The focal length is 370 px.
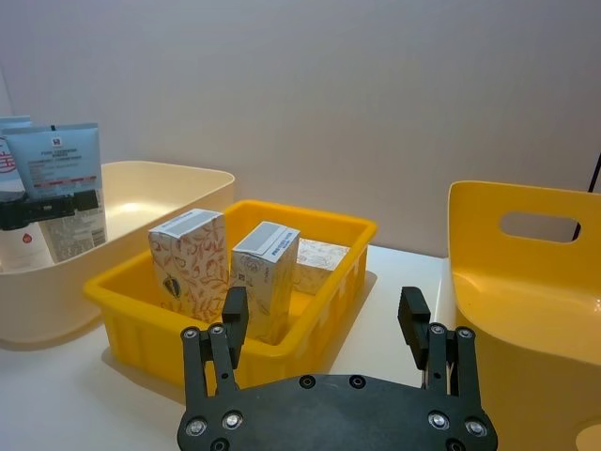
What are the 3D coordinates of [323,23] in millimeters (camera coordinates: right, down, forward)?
(26, -247, 448)

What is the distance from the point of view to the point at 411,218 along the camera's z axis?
495 mm

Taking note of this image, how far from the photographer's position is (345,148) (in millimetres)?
495

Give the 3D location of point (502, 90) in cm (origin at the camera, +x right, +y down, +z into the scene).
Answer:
(22.2, -14.9, 40.4)

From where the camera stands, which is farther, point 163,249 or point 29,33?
point 29,33

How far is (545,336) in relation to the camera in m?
0.36

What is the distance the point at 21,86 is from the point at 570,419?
917mm

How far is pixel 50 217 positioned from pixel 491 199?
0.45 m

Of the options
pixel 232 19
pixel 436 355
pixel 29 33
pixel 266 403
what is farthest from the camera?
pixel 29 33

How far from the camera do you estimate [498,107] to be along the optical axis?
0.41 meters

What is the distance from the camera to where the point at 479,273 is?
1.451 feet

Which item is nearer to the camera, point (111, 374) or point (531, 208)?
point (111, 374)

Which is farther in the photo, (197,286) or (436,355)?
(197,286)

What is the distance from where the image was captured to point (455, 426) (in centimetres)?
10.2

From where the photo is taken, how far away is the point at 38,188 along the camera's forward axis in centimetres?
34.2

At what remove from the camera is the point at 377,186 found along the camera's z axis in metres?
0.50

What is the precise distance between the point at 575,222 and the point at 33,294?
1.808ft

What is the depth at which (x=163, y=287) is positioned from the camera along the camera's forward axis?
0.32 metres

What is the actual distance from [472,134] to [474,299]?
190 mm

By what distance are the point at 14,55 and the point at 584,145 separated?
90.7 centimetres

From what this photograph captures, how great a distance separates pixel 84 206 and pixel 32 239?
0.12 metres

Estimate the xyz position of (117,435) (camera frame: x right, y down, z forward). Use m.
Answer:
(-0.124, 0.142, 0.247)

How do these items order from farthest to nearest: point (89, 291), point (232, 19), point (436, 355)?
point (232, 19) → point (89, 291) → point (436, 355)
